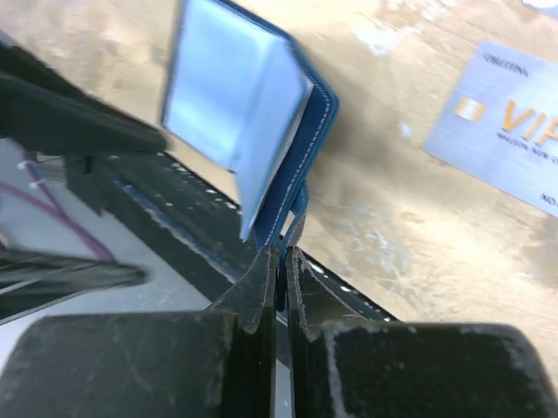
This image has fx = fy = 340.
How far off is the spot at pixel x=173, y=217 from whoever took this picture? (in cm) About 30.8 cm from the camera.
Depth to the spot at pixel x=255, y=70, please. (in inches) About 7.8 in from the camera.
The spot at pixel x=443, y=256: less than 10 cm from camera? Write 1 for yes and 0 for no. 0
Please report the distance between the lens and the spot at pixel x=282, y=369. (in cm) 29.6 cm or so.
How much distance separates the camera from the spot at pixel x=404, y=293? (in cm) About 21.4 cm from the camera.
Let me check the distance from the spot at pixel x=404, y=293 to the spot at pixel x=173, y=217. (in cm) roughly 20.4 cm
